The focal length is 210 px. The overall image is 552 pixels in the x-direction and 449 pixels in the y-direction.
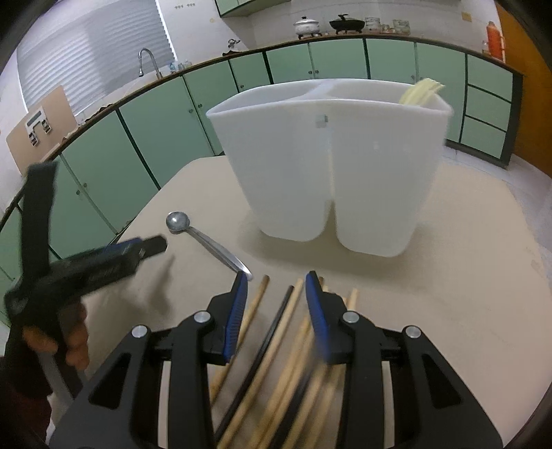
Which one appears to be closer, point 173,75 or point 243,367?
point 243,367

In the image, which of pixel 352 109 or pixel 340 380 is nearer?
pixel 352 109

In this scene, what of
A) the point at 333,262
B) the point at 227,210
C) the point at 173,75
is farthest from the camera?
the point at 173,75

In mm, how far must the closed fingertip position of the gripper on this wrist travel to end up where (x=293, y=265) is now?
45

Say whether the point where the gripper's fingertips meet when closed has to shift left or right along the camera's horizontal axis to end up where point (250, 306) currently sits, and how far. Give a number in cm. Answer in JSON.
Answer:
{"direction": "left", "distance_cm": 2.1}

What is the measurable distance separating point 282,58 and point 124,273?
197.3 centimetres

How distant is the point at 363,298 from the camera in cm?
13.8

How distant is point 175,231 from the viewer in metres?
0.24

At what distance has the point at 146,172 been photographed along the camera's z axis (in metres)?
1.16

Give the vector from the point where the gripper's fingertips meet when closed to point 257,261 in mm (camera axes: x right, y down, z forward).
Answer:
(-18, -6, 54)

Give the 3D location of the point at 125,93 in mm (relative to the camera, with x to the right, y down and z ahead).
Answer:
(-1234, -1083, 1128)

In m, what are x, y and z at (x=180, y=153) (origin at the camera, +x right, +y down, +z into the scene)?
(-0.657, -0.496, 1.290)

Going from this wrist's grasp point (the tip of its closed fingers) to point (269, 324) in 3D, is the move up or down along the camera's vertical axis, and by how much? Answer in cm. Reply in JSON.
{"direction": "down", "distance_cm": 3.4}

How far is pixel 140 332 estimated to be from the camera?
2.50 inches

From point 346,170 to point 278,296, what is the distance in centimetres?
10.3

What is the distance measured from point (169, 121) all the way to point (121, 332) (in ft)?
4.47

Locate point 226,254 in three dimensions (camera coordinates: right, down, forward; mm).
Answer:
(-48, 27, 197)

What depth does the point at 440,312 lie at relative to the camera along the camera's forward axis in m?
0.11

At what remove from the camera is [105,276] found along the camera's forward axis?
0.343 ft

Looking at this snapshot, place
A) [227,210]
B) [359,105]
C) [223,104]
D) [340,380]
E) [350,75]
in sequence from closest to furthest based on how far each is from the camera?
[359,105], [340,380], [223,104], [227,210], [350,75]

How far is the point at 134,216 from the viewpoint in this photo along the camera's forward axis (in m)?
1.19

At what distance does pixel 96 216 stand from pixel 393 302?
1.46 meters

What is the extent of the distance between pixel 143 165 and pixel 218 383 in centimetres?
138.7

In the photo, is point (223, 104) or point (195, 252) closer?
point (223, 104)

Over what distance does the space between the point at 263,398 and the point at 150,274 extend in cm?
17.2

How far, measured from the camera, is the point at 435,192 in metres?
0.19

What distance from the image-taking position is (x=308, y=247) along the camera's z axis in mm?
181
